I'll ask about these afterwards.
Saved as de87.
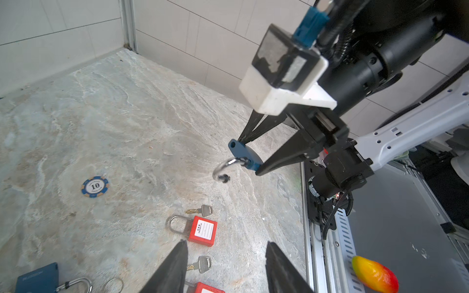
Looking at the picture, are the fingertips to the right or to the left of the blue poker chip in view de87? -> right
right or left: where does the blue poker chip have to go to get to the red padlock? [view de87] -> right
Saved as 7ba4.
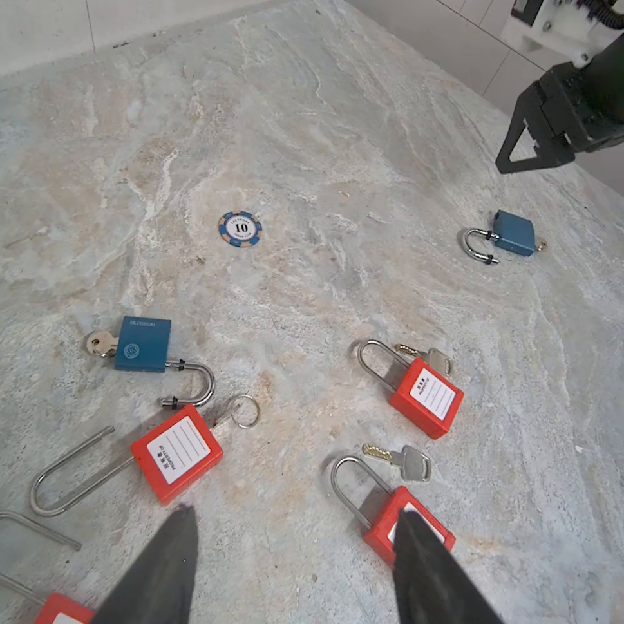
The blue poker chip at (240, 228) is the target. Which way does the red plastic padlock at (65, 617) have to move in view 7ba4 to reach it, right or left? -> right
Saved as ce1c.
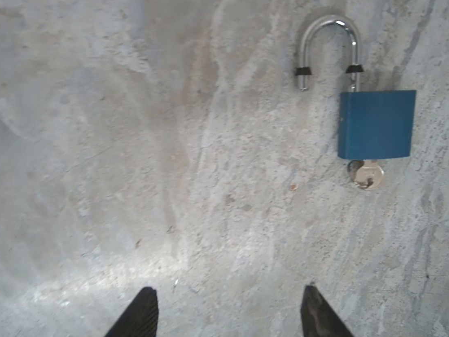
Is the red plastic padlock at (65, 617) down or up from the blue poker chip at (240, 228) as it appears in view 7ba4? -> down
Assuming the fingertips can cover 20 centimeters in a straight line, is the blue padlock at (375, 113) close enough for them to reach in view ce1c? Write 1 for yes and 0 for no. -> 1
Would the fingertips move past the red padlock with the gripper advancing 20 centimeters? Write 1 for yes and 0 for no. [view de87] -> 1
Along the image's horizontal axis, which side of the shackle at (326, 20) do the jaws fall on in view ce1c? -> left
